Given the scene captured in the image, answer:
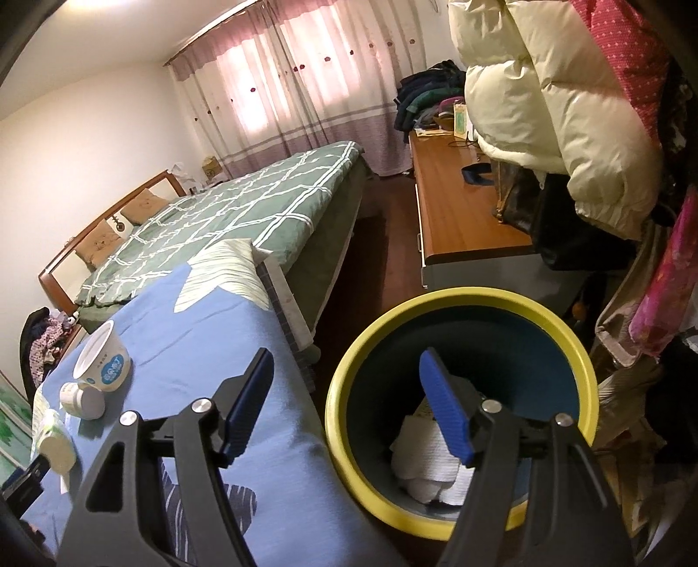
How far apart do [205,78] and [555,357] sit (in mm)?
3845

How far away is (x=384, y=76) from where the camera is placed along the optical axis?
6.734 ft

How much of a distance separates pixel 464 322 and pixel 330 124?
2884 millimetres

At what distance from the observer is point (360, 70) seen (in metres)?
2.048

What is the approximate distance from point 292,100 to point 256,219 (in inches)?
86.86

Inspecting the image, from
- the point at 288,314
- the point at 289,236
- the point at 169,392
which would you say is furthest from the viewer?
the point at 289,236

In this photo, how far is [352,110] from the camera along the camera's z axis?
93.06 inches

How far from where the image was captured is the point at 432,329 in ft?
0.922

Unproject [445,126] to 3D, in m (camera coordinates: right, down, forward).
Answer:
(0.636, -1.022, 1.402)

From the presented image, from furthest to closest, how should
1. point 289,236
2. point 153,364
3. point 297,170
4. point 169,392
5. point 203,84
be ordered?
point 203,84, point 297,170, point 289,236, point 153,364, point 169,392

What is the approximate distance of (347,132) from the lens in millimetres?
2526

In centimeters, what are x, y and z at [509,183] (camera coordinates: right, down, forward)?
(36.0, -22.7, 47.9)

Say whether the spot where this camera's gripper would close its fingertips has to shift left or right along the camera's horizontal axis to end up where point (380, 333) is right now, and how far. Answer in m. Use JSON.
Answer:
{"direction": "right", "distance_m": 0.033}

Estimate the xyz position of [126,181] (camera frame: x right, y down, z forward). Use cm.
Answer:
(-231.2, -111.3, 195.4)

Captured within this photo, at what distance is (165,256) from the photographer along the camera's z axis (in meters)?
1.207

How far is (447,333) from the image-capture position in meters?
0.282

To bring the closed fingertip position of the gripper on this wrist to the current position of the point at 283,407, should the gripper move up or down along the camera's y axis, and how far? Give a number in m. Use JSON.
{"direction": "down", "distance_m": 0.048}

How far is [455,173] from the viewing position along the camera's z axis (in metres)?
0.857

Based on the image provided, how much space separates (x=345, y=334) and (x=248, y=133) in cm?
273.9

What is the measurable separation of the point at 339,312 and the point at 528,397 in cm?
127.7

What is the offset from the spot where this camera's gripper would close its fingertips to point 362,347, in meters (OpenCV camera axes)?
(0.014, 0.021, 0.120)

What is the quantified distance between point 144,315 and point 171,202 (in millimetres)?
2601

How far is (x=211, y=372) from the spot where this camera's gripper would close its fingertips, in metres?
0.150

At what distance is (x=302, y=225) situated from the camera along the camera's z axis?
92.1 centimetres

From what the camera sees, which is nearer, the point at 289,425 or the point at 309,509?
the point at 309,509

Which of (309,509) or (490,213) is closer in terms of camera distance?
(309,509)

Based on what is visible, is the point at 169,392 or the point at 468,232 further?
the point at 468,232
